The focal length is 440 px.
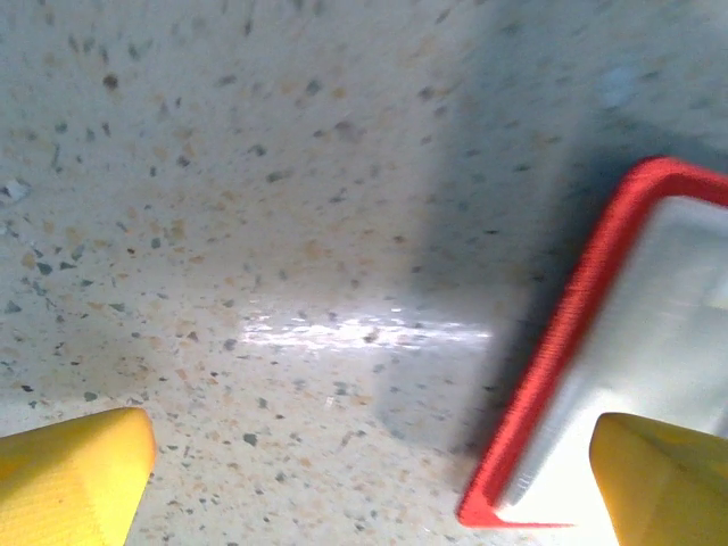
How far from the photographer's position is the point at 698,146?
99mm

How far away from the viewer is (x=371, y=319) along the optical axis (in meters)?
0.104

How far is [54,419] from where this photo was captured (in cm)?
10.3

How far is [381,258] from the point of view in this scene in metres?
0.099

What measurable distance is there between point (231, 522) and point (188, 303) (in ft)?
0.230

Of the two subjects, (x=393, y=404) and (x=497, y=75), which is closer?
(x=497, y=75)

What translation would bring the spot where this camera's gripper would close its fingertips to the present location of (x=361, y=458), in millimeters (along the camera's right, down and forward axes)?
(-2, 17, 28)

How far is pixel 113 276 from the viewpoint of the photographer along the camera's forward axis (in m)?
0.092

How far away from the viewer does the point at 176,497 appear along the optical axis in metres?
0.118

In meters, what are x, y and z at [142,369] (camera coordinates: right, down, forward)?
(-0.051, 0.022, 0.101)

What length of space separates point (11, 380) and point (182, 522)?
0.192ft

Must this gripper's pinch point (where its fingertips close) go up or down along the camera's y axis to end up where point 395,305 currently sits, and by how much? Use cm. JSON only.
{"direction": "up", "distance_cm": 2.7}

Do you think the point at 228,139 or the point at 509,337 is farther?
the point at 509,337

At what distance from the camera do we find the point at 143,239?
89 millimetres

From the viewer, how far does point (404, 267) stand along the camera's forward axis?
0.100 meters

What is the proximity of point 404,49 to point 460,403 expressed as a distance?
8.7 centimetres

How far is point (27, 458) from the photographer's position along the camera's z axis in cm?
6.9

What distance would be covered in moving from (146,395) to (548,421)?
0.099m

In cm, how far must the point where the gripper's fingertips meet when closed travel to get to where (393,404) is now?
2.3

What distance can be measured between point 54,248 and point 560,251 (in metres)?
0.110

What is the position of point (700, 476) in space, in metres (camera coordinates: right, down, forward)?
(0.050, 0.030, 0.065)

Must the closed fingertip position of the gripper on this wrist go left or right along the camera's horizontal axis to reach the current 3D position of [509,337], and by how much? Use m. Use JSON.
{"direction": "right", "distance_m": 0.036}

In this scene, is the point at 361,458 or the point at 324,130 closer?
the point at 324,130

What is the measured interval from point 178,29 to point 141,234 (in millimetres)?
39

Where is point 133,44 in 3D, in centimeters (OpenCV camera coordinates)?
(-4.0, -3.9, 7.6)
